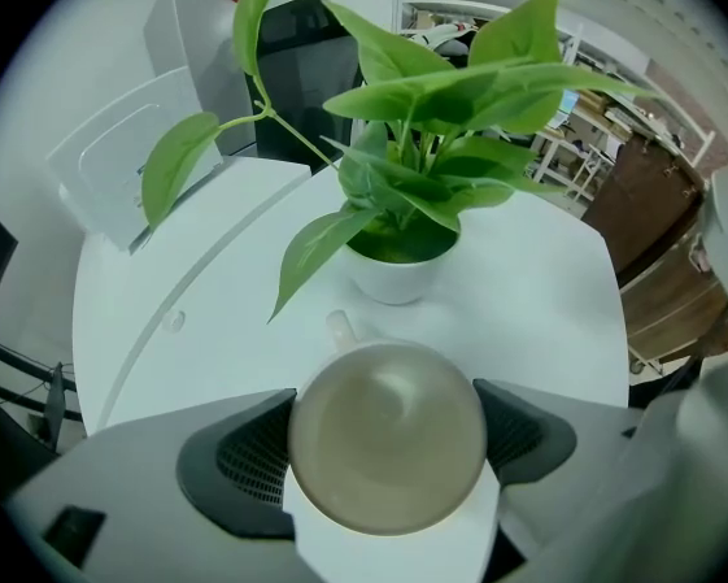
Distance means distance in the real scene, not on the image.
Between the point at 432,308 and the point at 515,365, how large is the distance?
0.101 m

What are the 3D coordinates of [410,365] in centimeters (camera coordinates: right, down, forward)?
(2.3, 3.7, 9.2)

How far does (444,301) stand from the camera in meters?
0.185

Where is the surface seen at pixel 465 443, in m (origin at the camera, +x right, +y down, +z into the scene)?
(0.047, 0.074, 0.072)

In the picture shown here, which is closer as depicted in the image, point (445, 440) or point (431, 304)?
point (445, 440)

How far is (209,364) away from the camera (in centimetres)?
17.6

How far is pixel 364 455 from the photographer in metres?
0.078

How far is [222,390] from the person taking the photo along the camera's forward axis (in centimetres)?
16.3

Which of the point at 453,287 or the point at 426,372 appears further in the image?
the point at 453,287

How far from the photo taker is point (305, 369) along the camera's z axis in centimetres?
16.8

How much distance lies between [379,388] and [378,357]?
16 millimetres

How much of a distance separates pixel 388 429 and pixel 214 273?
266 millimetres

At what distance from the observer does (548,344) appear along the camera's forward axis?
15.1cm

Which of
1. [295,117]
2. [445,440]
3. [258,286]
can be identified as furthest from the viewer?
[295,117]

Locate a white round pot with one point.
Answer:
(395, 269)

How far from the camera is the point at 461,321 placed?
175 millimetres

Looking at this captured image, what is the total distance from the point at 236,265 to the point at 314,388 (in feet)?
0.698

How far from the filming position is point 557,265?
19.1cm
